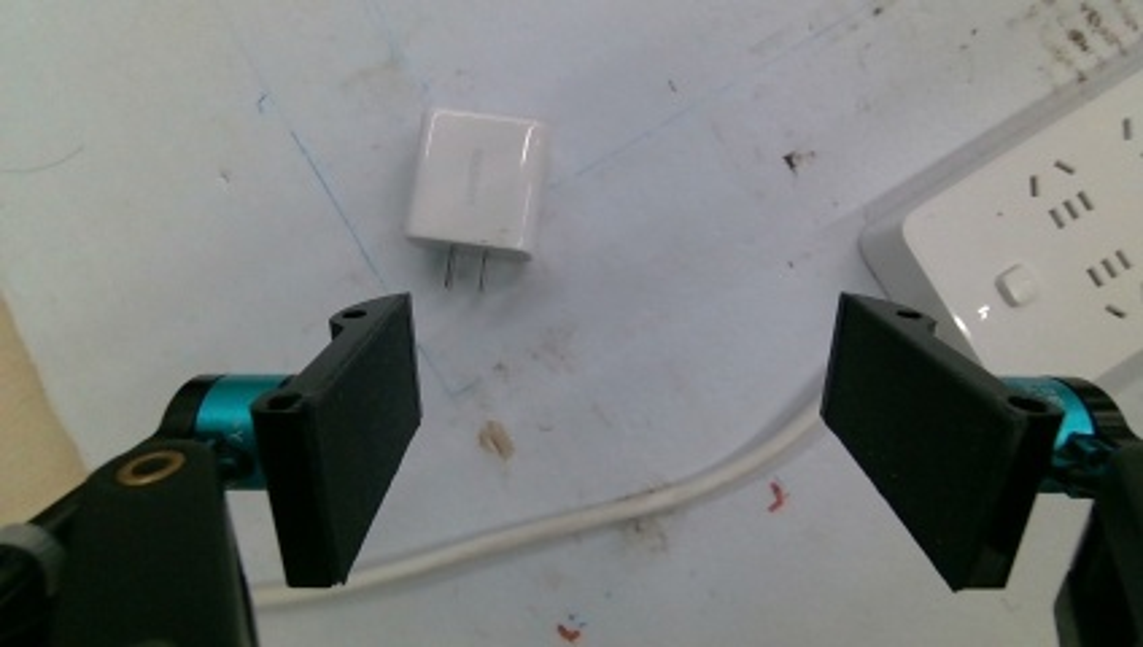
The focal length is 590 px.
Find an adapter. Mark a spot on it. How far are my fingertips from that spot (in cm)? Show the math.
Where the fingertips would meet: at (624, 356), depth ≈ 11.2 cm
Adapter: at (478, 184), depth ≈ 21.1 cm
Ahead = object depth - fingertip depth = 21.1 - 11.2 = 9.9 cm
Right of the fingertips ≈ -4.3 cm
Down from the fingertips ≈ -5.6 cm
Total distance = √(ahead² + right² + down²) = √(9.9² + (-4.3)² + (-5.6)²) = 12.2 cm
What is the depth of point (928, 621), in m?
0.227
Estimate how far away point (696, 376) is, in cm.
23.2
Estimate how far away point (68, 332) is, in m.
0.229
